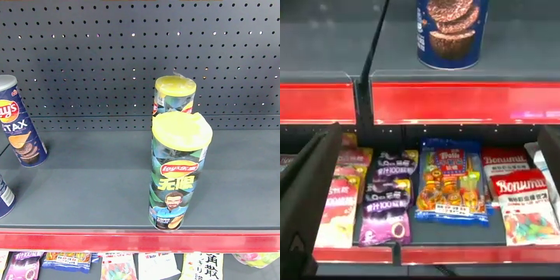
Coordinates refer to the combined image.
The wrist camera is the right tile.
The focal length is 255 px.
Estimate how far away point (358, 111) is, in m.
0.301
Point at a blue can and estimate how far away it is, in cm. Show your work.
Position in the image: (450, 31)
Edge pixels: (417, 35), (482, 35)
Size in pixels = 482 − 417 = 65 px
Physical size ≈ 6.8 cm
Distance from the camera = focal length × physical size ÷ size in pixels = 255 × 6.8 ÷ 65 = 26.7 cm
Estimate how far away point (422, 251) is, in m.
0.521
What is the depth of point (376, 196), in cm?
58.4
